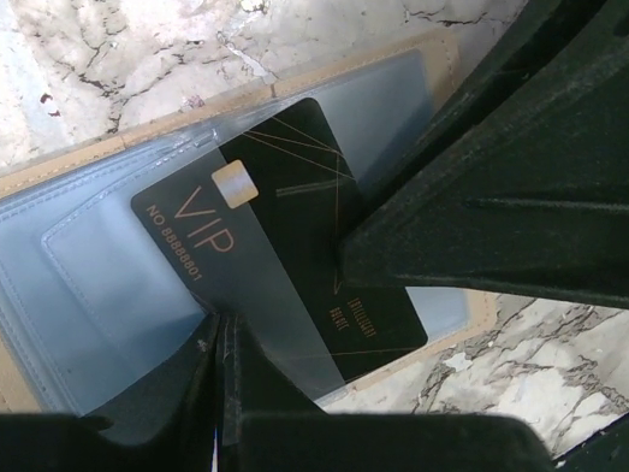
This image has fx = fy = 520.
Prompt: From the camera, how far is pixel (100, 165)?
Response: Its depth is about 5.2in.

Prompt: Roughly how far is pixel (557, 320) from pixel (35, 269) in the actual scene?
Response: approx 7.7in

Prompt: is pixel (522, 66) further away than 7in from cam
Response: No

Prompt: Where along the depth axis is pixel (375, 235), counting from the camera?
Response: It's 5.2in away.

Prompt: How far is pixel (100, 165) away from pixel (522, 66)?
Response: roughly 4.2in

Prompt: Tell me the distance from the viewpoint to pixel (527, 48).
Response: The camera is 5.1in from pixel (527, 48).

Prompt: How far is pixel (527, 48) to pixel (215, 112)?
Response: 3.1in

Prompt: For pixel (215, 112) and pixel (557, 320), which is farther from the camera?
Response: Looks like pixel (557, 320).

